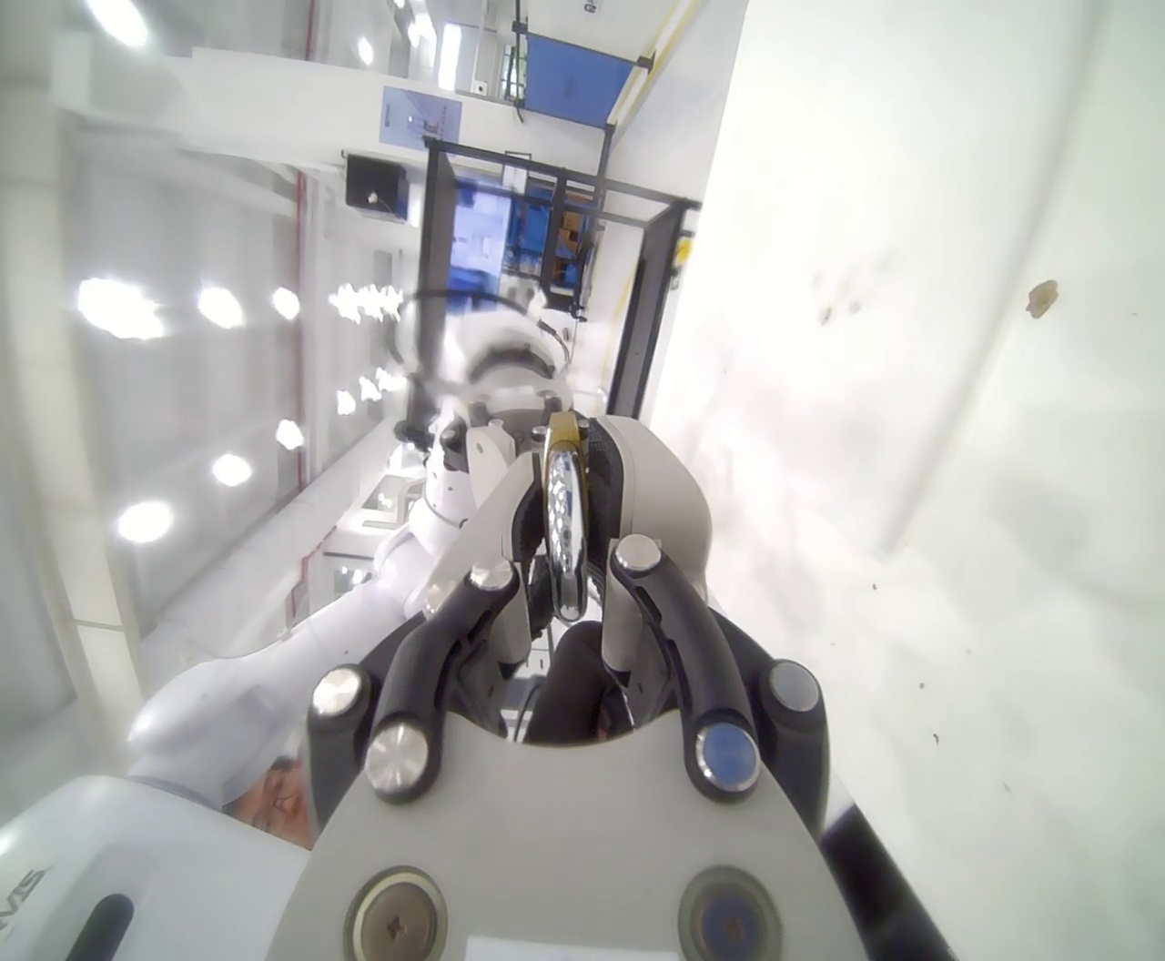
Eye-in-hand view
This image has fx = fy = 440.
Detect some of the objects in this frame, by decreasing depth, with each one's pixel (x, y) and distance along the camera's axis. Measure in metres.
blue poster: [408, 117], 3.132 m
blue panel: [564, 80], 2.754 m
black metal frame: [563, 193], 1.097 m
brown crumb: [1045, 294], 0.154 m

